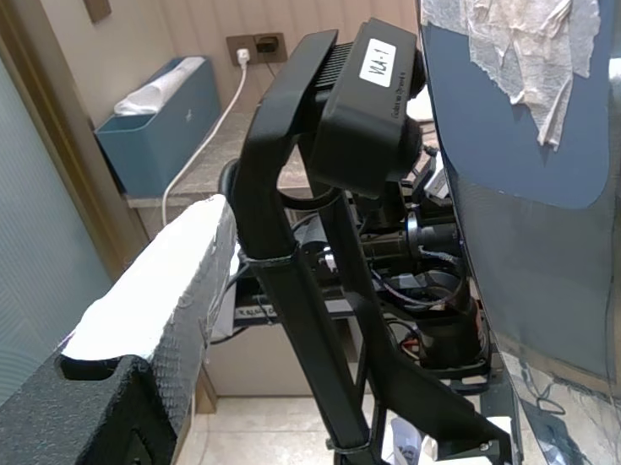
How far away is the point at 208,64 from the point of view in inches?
63.34

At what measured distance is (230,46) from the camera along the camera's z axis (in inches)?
63.75

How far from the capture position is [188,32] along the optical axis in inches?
61.18

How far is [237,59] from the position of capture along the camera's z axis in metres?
1.642

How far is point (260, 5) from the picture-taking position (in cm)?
155.5

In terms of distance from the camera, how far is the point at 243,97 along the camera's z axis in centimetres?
166.1

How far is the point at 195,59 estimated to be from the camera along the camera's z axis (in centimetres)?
160.0
